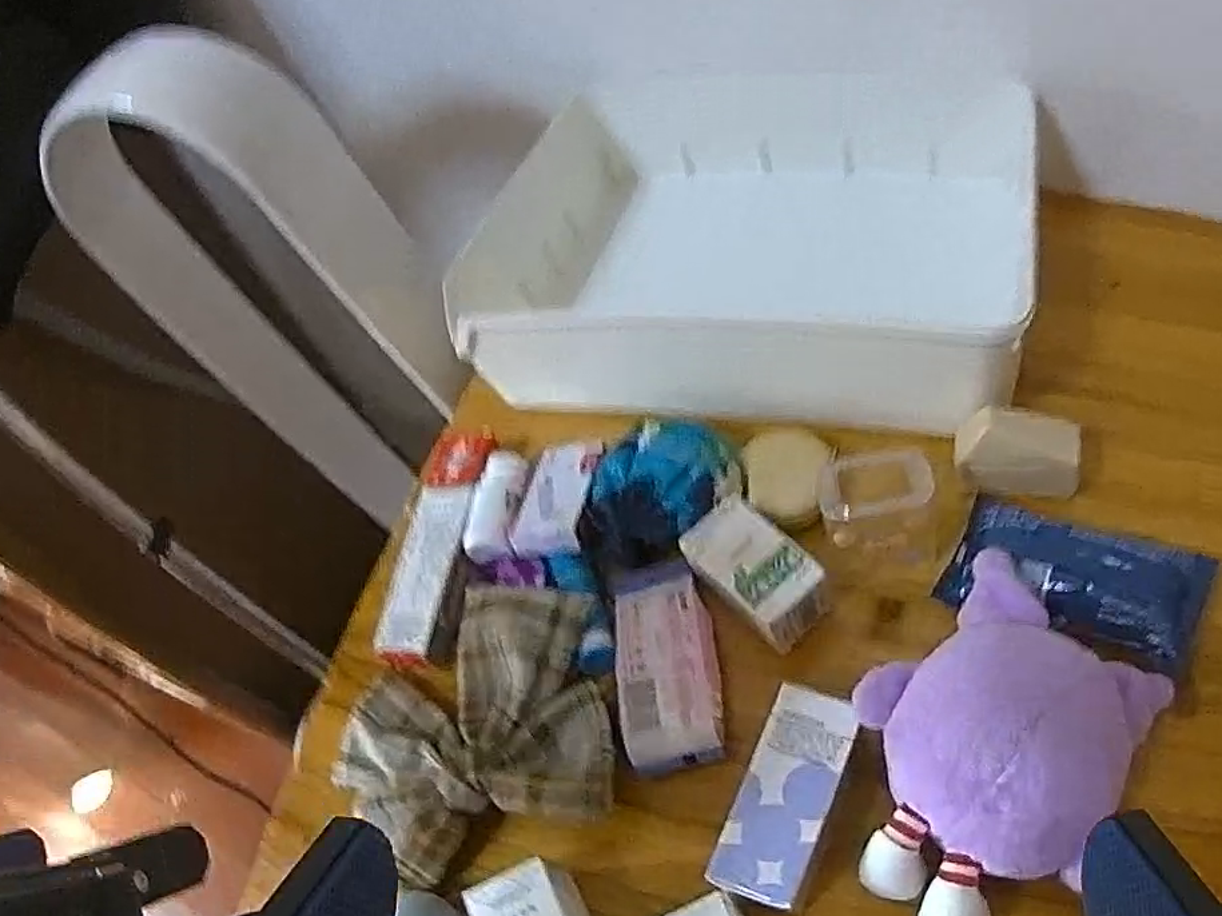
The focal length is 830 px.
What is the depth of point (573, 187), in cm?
50.5
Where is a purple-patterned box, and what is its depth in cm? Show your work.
Location: (785, 795)
Edge pixels: (747, 897), (823, 695)
Span in pixels = √((823 - 747)² + (897 - 695)²) = 216 px
Actual span ≈ 8.4 cm
Distance = focal length × actual span / span in pixels = 830 × 8.4 / 216 = 32.3 cm
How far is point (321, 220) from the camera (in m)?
0.402
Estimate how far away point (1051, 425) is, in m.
0.351
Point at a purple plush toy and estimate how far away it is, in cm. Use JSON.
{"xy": [1008, 735], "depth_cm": 26.7}
